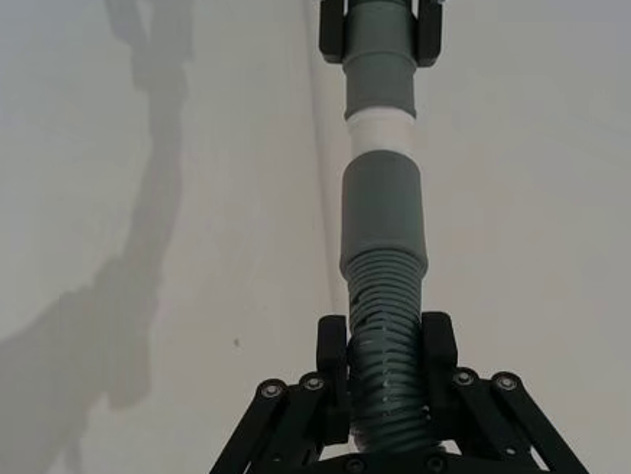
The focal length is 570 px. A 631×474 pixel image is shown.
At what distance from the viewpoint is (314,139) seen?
1.405 ft

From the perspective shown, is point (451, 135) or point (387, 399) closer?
point (387, 399)

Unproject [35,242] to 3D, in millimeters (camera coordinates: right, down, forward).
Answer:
(-124, 3, 263)

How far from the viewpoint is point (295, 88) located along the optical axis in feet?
1.38

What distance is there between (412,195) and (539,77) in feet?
1.22

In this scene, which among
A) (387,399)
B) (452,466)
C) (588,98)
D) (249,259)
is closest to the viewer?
(452,466)

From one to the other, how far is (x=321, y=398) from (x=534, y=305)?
0.36 metres

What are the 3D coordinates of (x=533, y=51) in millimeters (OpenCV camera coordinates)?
(191, -163, 493)

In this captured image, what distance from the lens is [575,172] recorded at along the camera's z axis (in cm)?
45.7

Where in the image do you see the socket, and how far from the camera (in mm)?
(381,211), 177 mm

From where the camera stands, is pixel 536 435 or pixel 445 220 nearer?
pixel 536 435

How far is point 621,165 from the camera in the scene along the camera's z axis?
44.4cm

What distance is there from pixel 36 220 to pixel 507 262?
353mm

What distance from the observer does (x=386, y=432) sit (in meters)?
0.15

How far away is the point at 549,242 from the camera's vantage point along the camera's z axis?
1.497 feet

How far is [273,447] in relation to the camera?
13.1 cm

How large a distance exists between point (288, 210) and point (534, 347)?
0.765 ft

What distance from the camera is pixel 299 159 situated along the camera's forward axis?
0.41 m
